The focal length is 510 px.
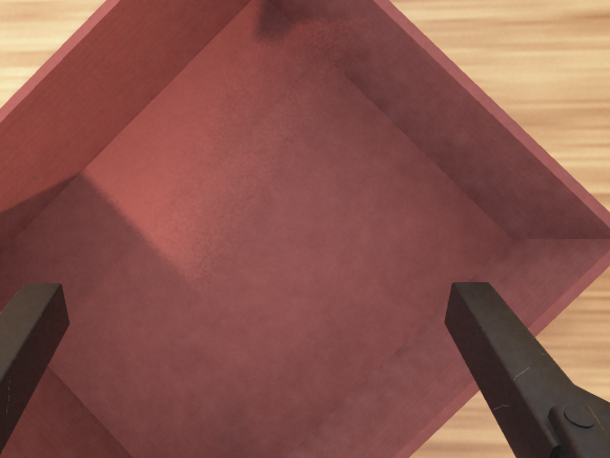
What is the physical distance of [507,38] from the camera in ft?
0.756

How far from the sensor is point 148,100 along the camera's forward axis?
221 millimetres

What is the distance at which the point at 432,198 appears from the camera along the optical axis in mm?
225

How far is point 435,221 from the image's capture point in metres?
0.225

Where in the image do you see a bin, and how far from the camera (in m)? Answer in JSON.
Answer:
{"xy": [229, 238], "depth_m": 0.223}

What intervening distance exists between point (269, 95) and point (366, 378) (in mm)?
130

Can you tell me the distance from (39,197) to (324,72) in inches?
5.27

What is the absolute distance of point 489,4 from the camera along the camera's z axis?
0.231m

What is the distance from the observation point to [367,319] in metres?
0.224

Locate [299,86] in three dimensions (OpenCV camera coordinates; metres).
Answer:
(-0.003, -0.062, 0.225)

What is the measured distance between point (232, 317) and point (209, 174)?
64 mm

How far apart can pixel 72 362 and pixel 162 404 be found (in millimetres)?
45

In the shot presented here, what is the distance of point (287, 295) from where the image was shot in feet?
0.733

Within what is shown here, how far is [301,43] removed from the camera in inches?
8.89

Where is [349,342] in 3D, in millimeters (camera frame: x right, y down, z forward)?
(19, 49, 224)
